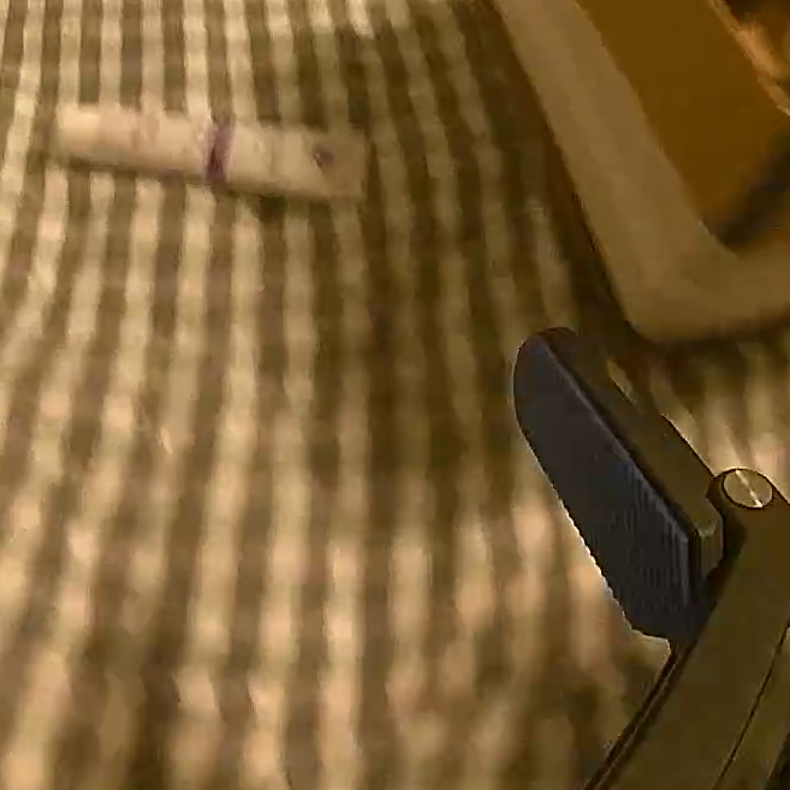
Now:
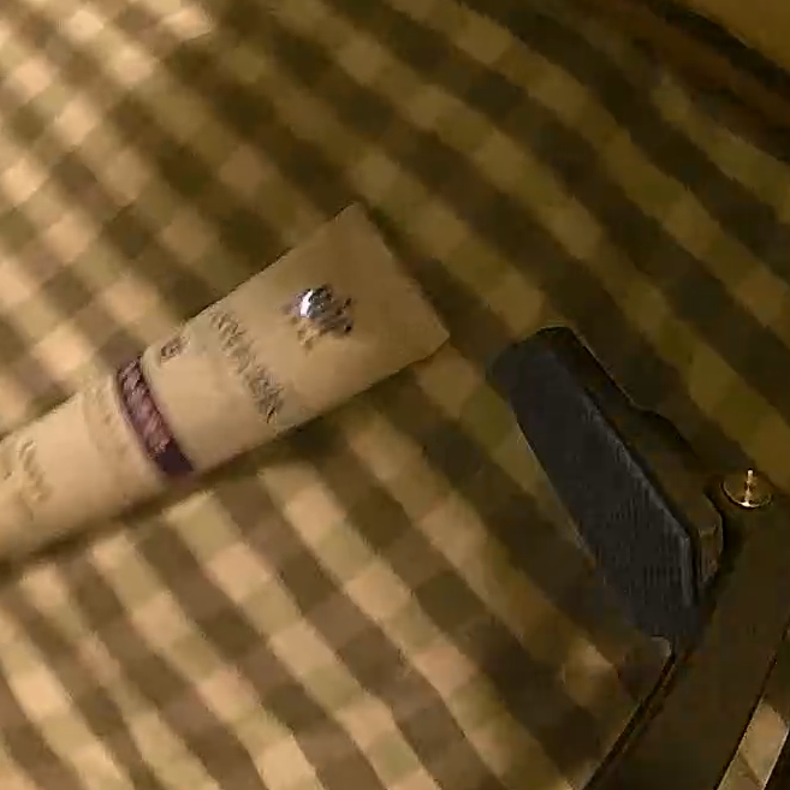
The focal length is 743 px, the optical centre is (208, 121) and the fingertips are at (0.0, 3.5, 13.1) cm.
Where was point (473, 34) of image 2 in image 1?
[472, 111]
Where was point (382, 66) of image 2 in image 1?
[424, 96]
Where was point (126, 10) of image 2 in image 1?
out of view
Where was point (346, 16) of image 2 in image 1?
[428, 68]
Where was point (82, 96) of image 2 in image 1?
[288, 18]
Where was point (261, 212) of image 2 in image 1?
[327, 109]
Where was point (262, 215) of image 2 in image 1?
[326, 111]
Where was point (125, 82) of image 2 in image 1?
[313, 26]
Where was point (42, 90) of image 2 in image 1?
[274, 3]
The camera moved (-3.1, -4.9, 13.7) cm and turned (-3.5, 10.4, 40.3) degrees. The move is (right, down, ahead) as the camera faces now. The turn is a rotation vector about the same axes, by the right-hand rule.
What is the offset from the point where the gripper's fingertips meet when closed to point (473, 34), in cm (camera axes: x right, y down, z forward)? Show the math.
Same point in image 1: (472, 111)
Lens distortion: small
Corrected for the turn = (472, 111) rotated by (3.5, -10.4, -40.3) degrees = (259, -48)
Disparity in x = 259 - 473 = -214 px
Pixels from centre = 259 - 208 = 51 px
Depth = (focal length · move right - pixels from centre · move ahead) / disparity = (743 · (-3.1) - 51 · 13.7) / (-214) = (-2303.3 - 698.7) / (-214) = -3002 / (-214) = 14.0 cm
Right of the camera ≈ 5.2 cm
Down from the camera ≈ -1.7 cm
From the fingertips = (right, down, depth) - fingertips = (5.2, -1.7, 14.0) - (0.0, 3.5, 13.1) = (5.2, -5.2, 0.9) cm
Would the fingertips close on that exact spot? no
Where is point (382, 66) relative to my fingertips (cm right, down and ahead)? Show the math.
Same point in image 1: (424, 96)
Lens distortion: small
Corrected for the turn = (424, 96) rotated by (3.5, -10.4, -40.3) degrees = (215, -31)
Disparity in x = 215 - 382 = -167 px
Pixels from centre = 215 - 208 = 7 px
Depth = (focal length · move right - pixels from centre · move ahead) / disparity = (743 · (-3.1) - 7 · 13.7) / (-167) = (-2303.3 - 95.9) / (-167) = -2399.2 / (-167) = 14.4 cm
Right of the camera = (x - centre x) · depth / focal length = (382 - 208) · 14.4 / 743 = 3.4 cm
Down from the camera = (y - centre y) · depth / focal length = (66 - 121) · 14.4 / 743 = -1.1 cm
From the fingertips = (right, down, depth) - fingertips = (3.4, -1.1, 14.4) - (0.0, 3.5, 13.1) = (3.4, -4.6, 1.3) cm
Would the fingertips close on that exact spot? no
